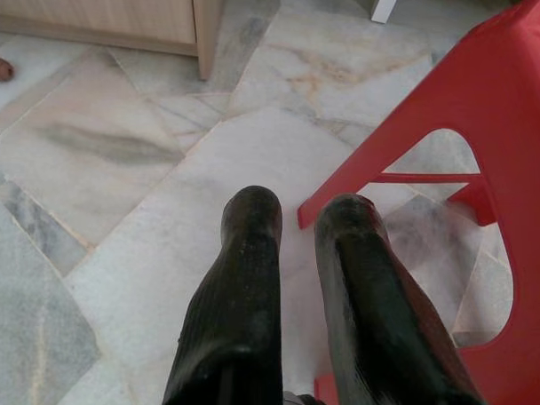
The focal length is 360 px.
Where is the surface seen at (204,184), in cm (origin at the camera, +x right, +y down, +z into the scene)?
(-11.5, -3.2, 63.3)

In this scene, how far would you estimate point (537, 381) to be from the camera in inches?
7.76

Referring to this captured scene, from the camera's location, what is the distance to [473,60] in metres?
0.235

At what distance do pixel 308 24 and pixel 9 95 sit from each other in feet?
2.070

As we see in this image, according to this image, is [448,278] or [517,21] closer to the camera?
[517,21]

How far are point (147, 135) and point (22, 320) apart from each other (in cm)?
34.9

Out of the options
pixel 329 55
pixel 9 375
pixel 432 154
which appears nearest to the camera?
pixel 9 375

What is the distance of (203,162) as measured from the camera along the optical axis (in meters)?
0.649

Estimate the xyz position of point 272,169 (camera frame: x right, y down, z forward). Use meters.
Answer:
(0.004, -0.061, 0.659)

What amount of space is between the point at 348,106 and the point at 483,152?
21.33 inches

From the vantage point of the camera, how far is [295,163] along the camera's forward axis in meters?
0.670

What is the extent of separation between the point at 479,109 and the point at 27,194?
2.114 ft

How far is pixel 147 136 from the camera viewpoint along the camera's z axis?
0.656 m

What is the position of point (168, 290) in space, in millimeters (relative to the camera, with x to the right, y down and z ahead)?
(-157, 136, 556)

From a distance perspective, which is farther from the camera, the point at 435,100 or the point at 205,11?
the point at 205,11

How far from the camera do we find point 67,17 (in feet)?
1.979

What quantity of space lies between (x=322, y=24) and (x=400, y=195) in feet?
1.487

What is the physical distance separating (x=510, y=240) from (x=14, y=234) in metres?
0.647

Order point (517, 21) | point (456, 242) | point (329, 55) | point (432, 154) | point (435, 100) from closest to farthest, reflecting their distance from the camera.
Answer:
point (517, 21) < point (435, 100) < point (456, 242) < point (432, 154) < point (329, 55)

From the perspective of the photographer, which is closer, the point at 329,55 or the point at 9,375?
the point at 9,375

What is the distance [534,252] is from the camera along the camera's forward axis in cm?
19.4

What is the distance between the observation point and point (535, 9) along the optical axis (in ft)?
0.706

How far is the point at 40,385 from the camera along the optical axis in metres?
0.490
